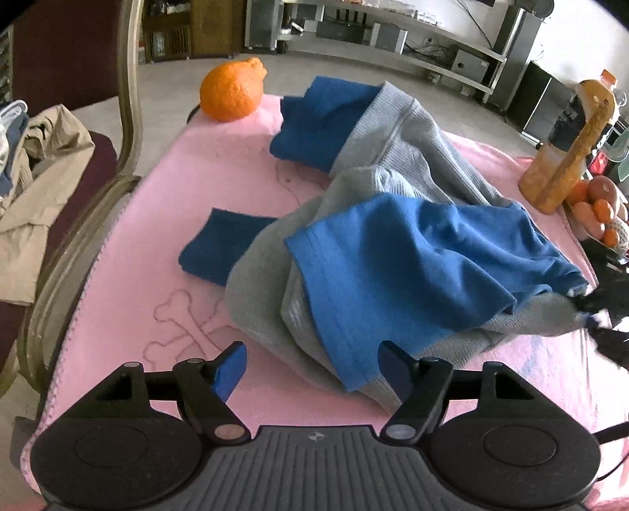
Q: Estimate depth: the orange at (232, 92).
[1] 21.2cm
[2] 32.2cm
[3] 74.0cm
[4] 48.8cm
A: 2
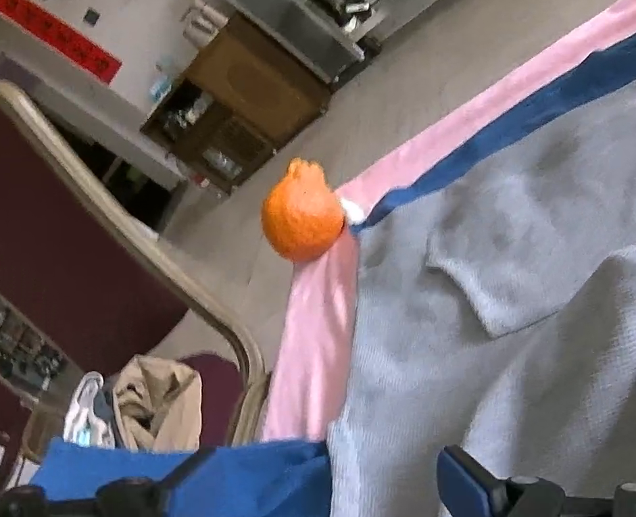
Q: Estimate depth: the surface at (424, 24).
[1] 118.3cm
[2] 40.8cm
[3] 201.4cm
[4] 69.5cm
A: 3
